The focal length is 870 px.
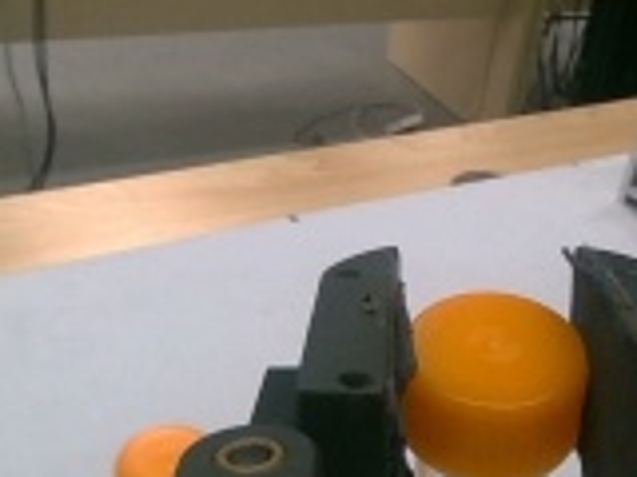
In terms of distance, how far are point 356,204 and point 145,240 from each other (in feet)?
0.381

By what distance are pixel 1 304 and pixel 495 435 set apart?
1.119 ft

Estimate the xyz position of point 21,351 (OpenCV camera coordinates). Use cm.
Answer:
(-12.2, 4.8, 36.8)

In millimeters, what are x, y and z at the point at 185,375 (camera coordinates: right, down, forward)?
(-54, 58, 362)

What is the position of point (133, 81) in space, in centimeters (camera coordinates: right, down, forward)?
(-44.4, -37.8, 219.7)

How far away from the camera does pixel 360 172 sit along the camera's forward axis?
55.8 cm

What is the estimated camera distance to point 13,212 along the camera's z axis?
49.1cm

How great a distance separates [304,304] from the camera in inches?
16.10

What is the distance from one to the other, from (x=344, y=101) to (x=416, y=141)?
165.1 centimetres

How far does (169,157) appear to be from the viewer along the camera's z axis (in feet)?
6.246

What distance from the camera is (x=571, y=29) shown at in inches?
71.04

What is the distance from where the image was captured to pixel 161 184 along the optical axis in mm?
526

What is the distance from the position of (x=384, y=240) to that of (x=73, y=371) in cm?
17.6

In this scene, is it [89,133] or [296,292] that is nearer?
[296,292]

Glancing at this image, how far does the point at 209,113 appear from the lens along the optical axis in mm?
2099

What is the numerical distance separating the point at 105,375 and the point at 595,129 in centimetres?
43.1

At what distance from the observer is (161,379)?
360 mm

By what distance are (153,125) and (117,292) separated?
5.458 feet

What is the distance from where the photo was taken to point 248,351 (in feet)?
1.238
